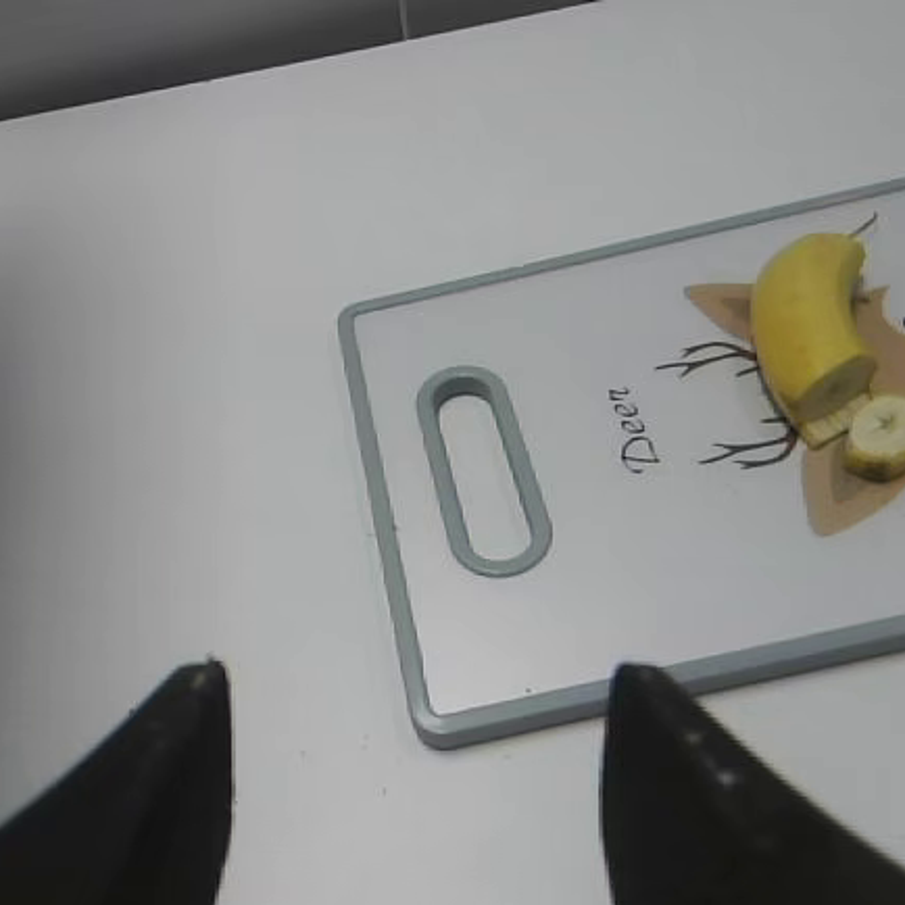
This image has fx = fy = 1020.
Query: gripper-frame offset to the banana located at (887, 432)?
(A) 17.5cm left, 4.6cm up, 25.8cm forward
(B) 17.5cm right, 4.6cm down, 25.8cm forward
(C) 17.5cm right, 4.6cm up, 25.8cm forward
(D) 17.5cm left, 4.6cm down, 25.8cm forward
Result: B
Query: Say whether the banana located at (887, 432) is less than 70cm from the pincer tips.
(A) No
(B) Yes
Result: B
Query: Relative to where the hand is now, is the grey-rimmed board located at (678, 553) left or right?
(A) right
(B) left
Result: A
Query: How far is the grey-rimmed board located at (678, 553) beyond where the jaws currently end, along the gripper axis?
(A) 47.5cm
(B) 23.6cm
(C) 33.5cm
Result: B
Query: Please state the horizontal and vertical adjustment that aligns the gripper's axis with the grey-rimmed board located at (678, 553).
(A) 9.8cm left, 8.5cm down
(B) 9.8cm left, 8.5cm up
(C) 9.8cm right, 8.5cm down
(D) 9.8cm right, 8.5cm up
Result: C
